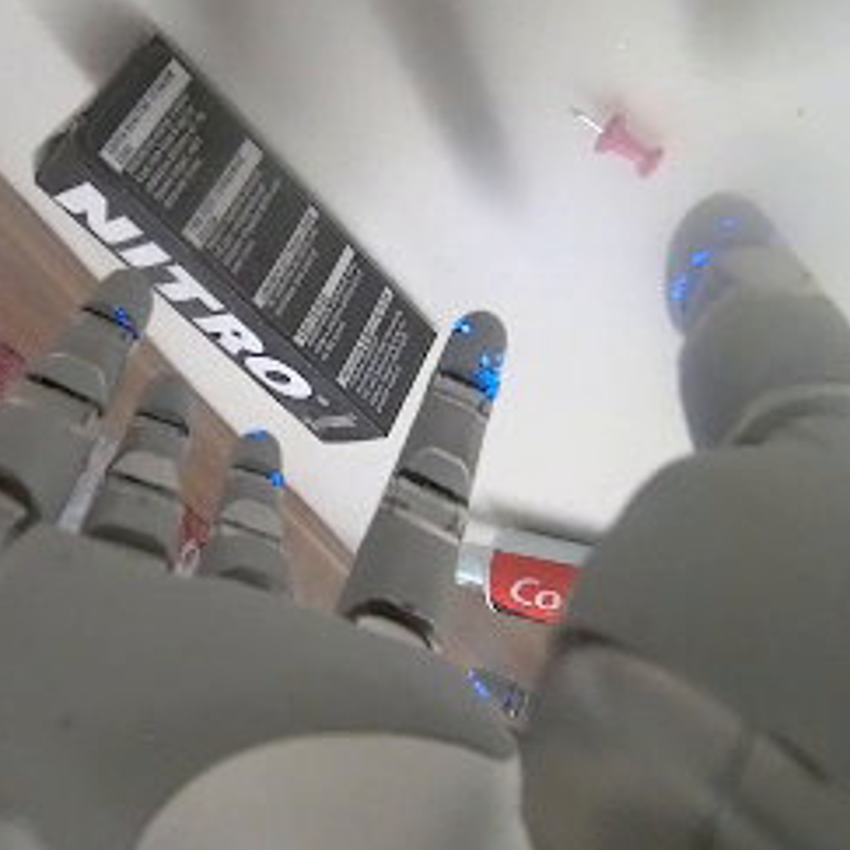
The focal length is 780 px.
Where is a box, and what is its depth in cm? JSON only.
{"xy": [155, 166], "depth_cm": 21.6}
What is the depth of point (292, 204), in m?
0.241
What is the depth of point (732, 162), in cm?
17.0
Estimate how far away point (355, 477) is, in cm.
42.0
